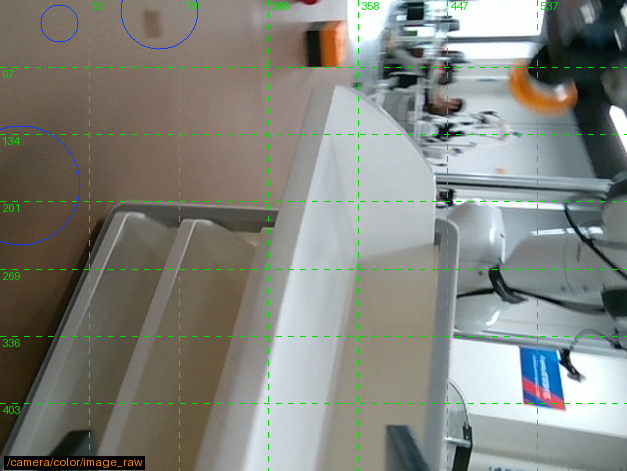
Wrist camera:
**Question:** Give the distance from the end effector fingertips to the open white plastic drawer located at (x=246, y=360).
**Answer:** 5.2 centimeters.

